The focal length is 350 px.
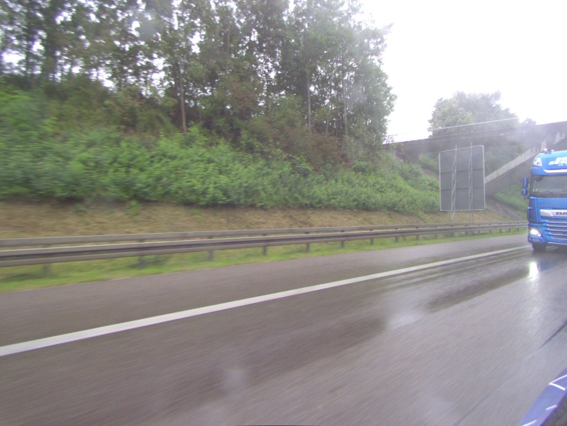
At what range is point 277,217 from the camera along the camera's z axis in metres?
17.1

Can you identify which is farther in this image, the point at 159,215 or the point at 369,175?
the point at 369,175

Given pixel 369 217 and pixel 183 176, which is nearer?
pixel 183 176

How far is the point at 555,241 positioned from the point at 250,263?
11.8 metres

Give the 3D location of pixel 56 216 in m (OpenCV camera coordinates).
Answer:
(-7.27, 0.12, 11.15)

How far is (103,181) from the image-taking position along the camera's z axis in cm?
1260

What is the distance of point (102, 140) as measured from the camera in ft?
49.0

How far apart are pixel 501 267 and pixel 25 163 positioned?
1475 centimetres

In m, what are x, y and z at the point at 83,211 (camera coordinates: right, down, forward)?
(-6.79, -0.05, 11.85)

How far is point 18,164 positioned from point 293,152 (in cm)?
1693

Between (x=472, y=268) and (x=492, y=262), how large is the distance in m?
1.75

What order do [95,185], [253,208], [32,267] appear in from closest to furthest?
1. [32,267]
2. [95,185]
3. [253,208]

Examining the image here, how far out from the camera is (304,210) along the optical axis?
61.7 feet

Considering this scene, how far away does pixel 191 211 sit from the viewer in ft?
47.2

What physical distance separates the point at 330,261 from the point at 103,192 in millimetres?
8370

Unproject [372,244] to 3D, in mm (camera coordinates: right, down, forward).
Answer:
(3827, 1283, 15171)

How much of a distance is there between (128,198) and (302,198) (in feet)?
29.3

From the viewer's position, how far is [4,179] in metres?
10.7

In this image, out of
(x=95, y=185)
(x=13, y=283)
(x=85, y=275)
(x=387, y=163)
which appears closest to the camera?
(x=13, y=283)

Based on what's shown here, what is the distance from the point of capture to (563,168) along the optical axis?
1320cm

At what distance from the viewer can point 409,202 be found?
87.5 ft

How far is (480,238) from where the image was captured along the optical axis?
19.6 m

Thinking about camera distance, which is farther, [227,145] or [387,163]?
[387,163]
